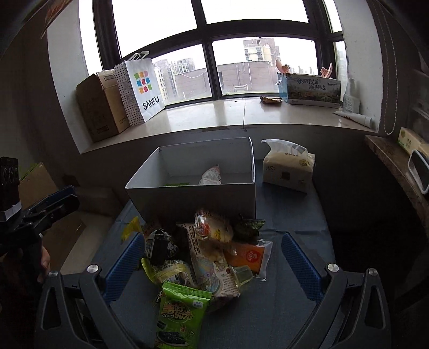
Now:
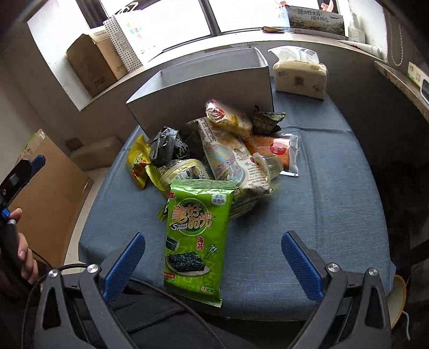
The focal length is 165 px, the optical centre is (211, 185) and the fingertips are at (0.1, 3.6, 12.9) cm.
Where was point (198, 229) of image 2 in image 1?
[182, 319]
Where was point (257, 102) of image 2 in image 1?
[241, 211]
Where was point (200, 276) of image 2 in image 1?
[181, 347]
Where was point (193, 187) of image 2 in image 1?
[179, 291]
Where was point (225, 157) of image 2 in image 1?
[205, 270]
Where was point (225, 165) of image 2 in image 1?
[205, 277]
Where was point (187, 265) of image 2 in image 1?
[172, 339]
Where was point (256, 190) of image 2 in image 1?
[226, 297]
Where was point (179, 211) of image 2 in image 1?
[168, 306]
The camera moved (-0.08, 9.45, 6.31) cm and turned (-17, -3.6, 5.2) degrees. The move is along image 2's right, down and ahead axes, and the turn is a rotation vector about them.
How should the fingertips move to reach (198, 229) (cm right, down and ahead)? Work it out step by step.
Same point in image 1: (182, 319)
Lens distortion: too large to triangulate
Depth ≈ 17.8 cm
Right of the camera = (x − centre x) × depth ÷ focal length = (198 − 211) × 17.8 ÷ 165 = -1.4 cm
Down from the camera = (y − centre y) × depth ÷ focal length = (229 − 185) × 17.8 ÷ 165 = 4.7 cm
From the fingertips = (right, down, depth) − fingertips = (-1.4, 4.7, 17.8) − (0.1, 3.6, 12.9) = (-1.5, 1.1, 4.9) cm
Would closing now pinch that exact spot? no
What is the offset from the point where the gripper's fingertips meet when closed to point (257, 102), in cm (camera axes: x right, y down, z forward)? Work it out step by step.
Same point in image 1: (241, 211)
Lens distortion: too large to triangulate
Depth ≈ 25.9 cm
Right of the camera ≈ 8.2 cm
Down from the camera ≈ -14.8 cm
From the fingertips = (right, down, depth) − fingertips = (8.2, -14.8, 25.9) − (0.1, 3.6, 12.9) = (8.1, -18.4, 13.0) cm
Would closing now pinch that exact spot? no
